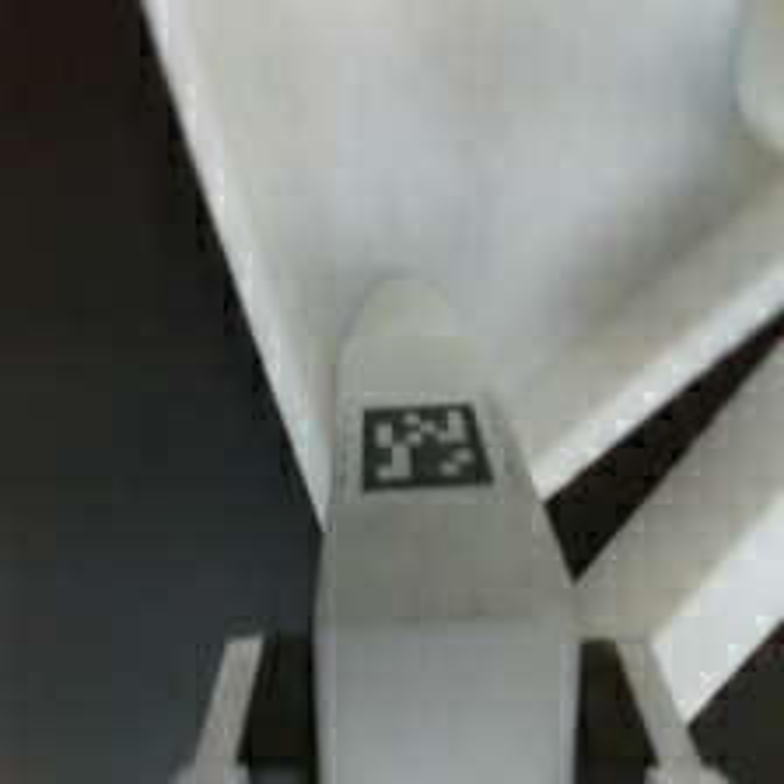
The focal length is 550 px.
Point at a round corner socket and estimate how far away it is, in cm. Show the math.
Pixel: (397, 306)
Opposite edges: (362, 306), (446, 306)
Size in pixels = 446 - 362 = 84 px
True size ≈ 2.3 cm
Distance = focal length · true size / size in pixels = 550 · 2.3 / 84 = 15.1 cm
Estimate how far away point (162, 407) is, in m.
0.156
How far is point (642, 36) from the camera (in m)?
0.145
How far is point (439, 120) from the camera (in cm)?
14.6
